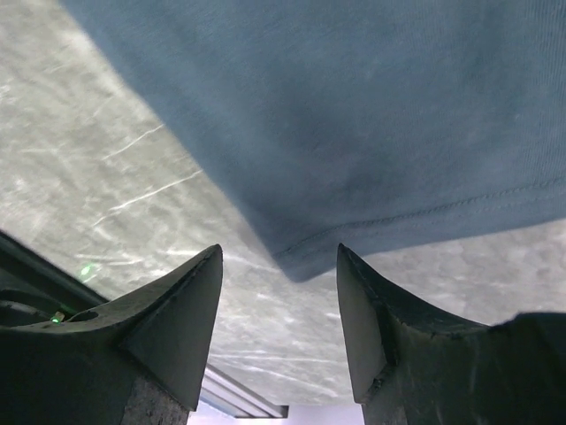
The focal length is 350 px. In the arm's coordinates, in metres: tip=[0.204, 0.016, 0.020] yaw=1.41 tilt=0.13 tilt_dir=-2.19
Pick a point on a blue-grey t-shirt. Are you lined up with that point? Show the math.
Blue-grey t-shirt: at (374, 126)
Where the gripper would land: (281, 230)
Offset right in the picture: about 0.031 m
Offset up in the picture: about 0.058 m
Picture right, in the arm's axes = (cos(yaw), sin(yaw)) = (cos(1.41), sin(1.41)) = (0.160, 0.987)
Picture up, in the arm's axes = (-sin(yaw), cos(yaw)) = (-0.987, 0.160)
Move = offset right * picture right + offset up * picture up = 0.031 * (0.160, 0.987) + 0.058 * (-0.987, 0.160) = (-0.052, 0.040) m
Target = tip + move = (0.204, 0.016) + (-0.052, 0.040) = (0.152, 0.056) m
Distance to move = sqrt((-0.052)^2 + 0.040^2) = 0.066 m
Lined up (within 0.02 m)? 0.066 >= 0.02, so no
